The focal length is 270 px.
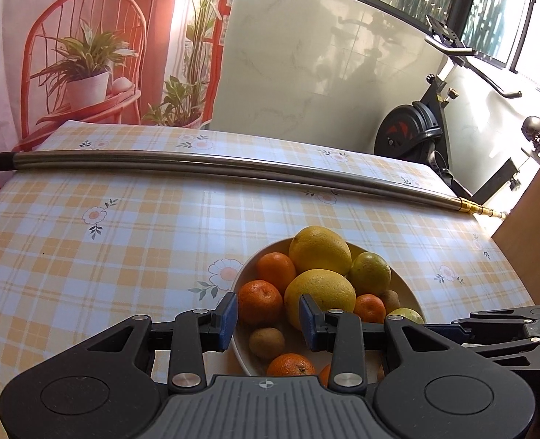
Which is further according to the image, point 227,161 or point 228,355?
point 227,161

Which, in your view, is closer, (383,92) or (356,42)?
(356,42)

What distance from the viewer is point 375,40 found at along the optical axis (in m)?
1.203

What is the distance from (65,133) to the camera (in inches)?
16.02

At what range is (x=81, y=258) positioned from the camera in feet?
0.757

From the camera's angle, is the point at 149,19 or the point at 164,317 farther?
the point at 149,19

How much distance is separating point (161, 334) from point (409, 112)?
1460 mm

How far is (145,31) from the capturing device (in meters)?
0.612

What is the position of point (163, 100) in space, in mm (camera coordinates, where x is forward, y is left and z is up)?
(874, 382, 434)

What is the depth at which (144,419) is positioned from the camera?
4.2 centimetres

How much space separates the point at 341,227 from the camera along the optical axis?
360 mm

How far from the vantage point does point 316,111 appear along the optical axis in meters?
1.456

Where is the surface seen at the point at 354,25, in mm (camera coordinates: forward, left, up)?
(1140, -446, 1036)

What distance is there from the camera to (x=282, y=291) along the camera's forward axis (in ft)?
0.765

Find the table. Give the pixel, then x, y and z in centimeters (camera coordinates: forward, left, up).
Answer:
[125, 243], at (26.0, 15.1, -2.4)

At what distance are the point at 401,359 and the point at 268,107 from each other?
148.0 cm

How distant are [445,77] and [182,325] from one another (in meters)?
1.398

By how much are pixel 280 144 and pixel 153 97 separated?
58.4 centimetres
